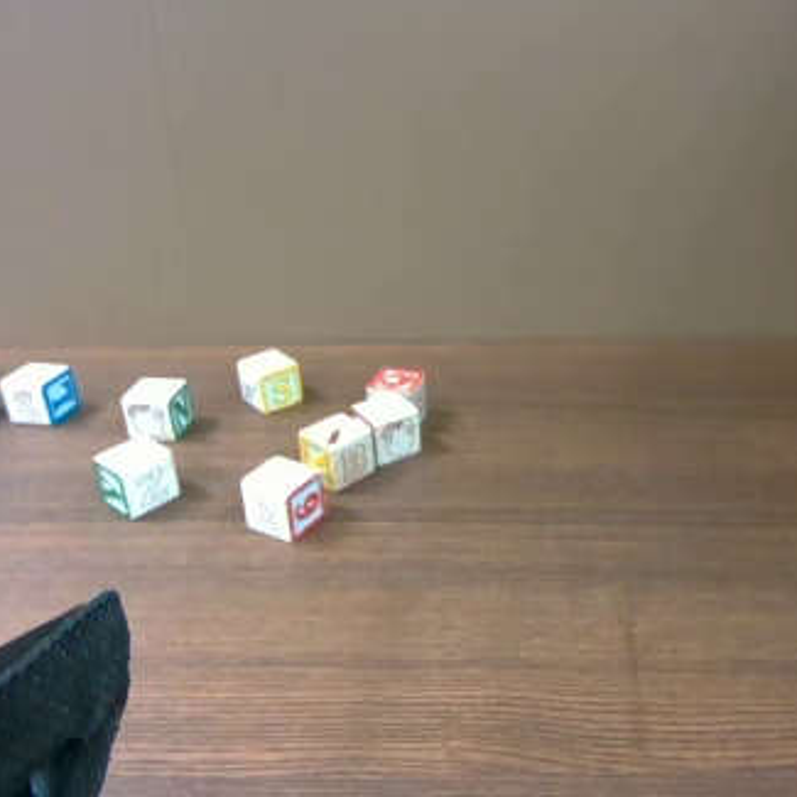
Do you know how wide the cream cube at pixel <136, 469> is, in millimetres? About 42 millimetres.
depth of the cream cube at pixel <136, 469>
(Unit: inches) About 16.7 inches.
